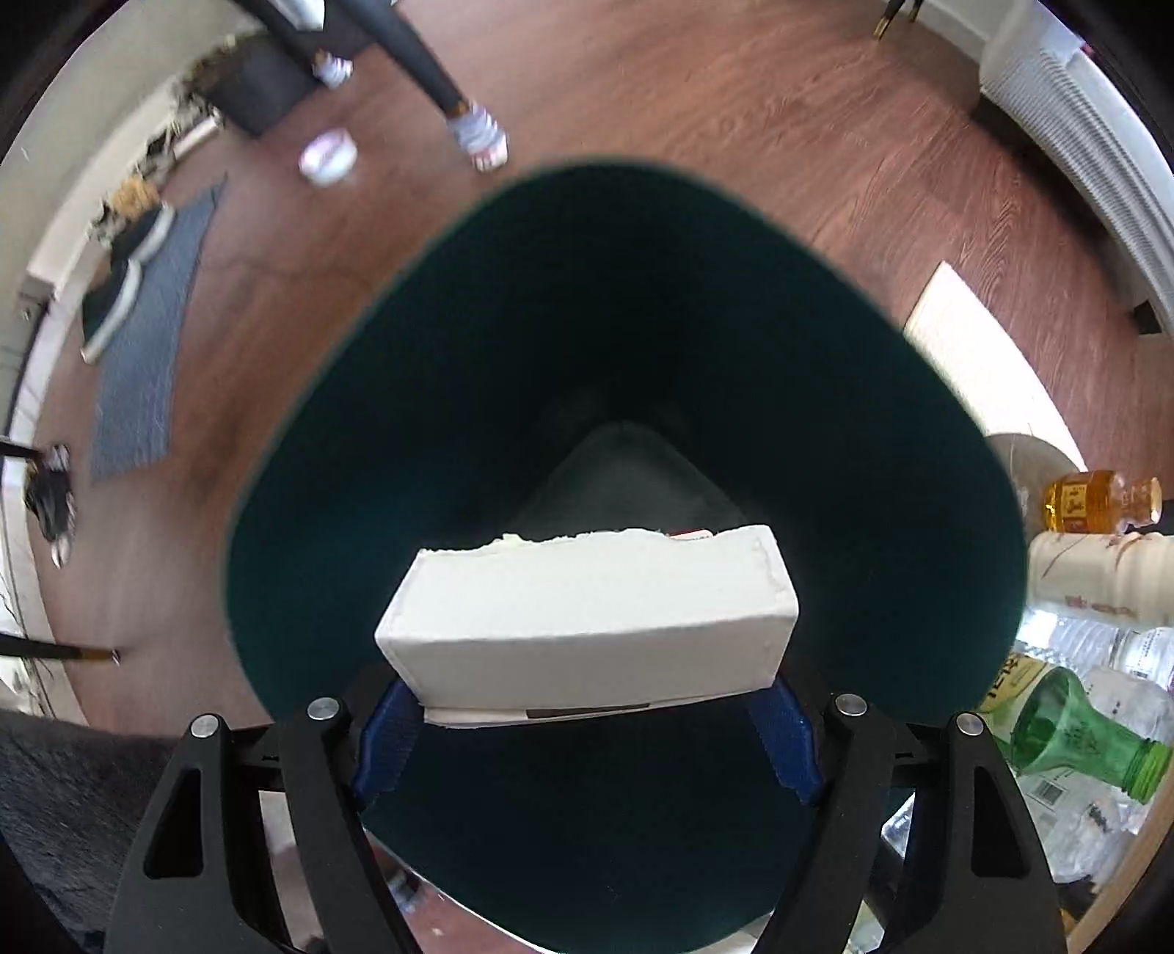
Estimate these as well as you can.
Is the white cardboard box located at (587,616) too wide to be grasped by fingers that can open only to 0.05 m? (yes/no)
no

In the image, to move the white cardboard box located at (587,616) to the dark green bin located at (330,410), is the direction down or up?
up

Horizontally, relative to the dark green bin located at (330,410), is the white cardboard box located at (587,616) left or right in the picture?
right

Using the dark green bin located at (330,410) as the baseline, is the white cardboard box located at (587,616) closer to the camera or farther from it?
closer

